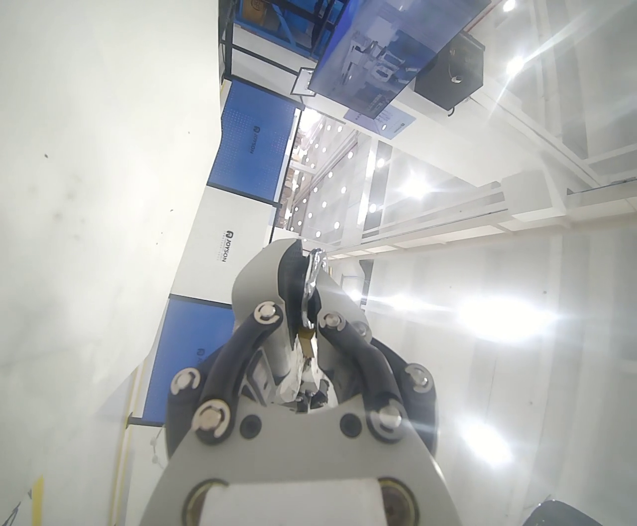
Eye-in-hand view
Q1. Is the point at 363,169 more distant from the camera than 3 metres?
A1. Yes.

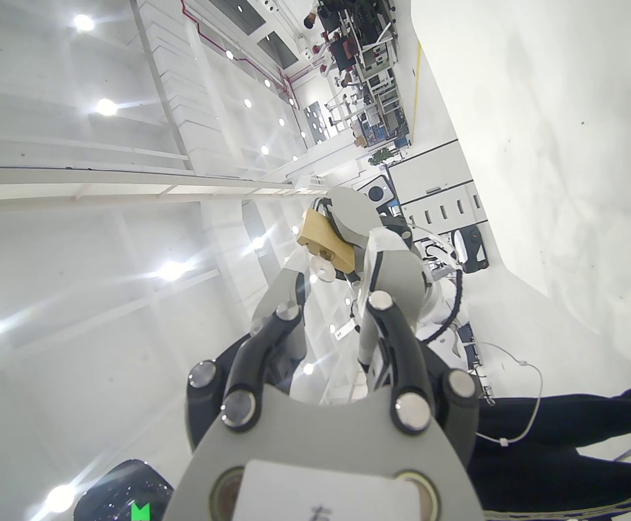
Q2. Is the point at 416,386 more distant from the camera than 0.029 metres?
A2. Yes.

